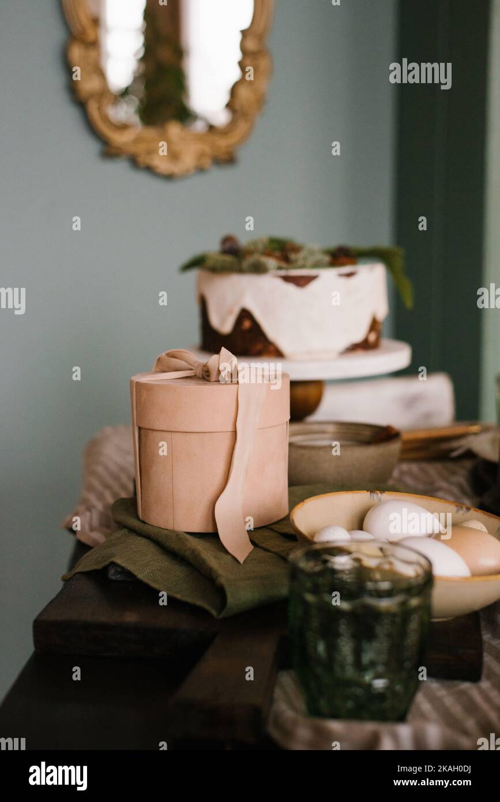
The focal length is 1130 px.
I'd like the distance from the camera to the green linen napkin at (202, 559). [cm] 84.0
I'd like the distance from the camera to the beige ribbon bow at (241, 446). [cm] 87.3
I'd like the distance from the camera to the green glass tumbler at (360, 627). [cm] 67.9
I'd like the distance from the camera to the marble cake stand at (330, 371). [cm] 118.6
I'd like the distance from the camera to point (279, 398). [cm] 90.4
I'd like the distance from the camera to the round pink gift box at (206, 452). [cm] 87.8
